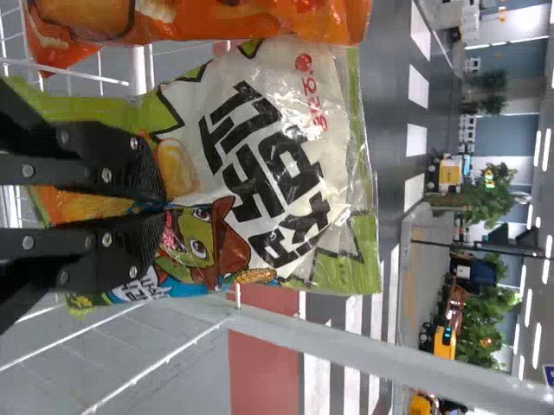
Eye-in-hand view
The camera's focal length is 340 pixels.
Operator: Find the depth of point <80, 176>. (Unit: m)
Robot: 0.116 m.
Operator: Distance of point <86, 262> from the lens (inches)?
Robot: 4.6 in.
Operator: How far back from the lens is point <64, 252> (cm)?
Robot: 10.9 cm.
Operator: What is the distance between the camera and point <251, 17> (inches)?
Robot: 6.8 in.
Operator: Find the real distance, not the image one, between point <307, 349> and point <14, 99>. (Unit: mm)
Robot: 197 mm.
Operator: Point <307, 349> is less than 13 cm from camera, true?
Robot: No.
